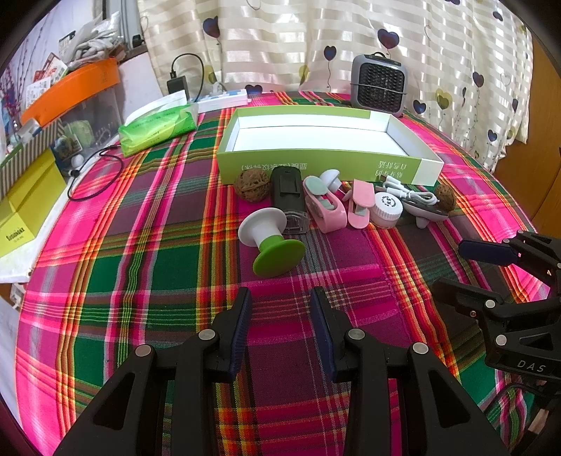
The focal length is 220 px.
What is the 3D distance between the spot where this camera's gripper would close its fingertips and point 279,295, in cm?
0.1

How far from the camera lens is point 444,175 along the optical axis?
0.226m

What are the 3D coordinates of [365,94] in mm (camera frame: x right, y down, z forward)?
(169, -287, 338)

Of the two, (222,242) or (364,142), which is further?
(364,142)

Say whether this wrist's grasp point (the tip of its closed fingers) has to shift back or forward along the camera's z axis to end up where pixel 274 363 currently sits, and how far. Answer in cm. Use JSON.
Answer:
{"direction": "back", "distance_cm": 2.7}

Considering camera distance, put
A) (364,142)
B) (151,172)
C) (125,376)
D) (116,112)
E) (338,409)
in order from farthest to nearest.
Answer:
(116,112) > (364,142) > (151,172) > (338,409) > (125,376)

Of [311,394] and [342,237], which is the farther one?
[342,237]

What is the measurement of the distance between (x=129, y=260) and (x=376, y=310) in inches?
7.49

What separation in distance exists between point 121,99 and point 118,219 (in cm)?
49.1

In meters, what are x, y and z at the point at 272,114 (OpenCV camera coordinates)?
(-0.012, -0.178, 0.277)

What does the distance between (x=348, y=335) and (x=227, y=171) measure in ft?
0.552

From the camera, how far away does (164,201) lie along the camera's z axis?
0.193m

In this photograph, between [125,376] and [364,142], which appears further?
[364,142]

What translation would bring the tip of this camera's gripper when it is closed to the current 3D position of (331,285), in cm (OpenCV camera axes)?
(3.3, -0.5, 0.4)

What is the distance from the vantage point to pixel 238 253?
15.1cm

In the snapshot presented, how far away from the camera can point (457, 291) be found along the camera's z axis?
4.02 inches

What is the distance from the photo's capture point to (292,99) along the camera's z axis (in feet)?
1.390

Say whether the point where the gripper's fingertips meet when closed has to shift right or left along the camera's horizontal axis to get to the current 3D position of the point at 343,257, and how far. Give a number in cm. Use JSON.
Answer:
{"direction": "right", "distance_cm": 4.4}

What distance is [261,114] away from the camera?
0.906ft

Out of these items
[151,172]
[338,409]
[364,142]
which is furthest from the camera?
[364,142]

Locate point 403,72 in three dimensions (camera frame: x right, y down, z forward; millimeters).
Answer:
(243, -327, 278)

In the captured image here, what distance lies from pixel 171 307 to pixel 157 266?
3.8cm

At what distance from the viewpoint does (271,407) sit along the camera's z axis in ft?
0.286

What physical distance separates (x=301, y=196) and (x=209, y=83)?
476mm

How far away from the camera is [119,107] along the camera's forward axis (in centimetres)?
38.8

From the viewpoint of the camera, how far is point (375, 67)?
29.1 cm

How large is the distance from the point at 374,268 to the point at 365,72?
15.56 inches
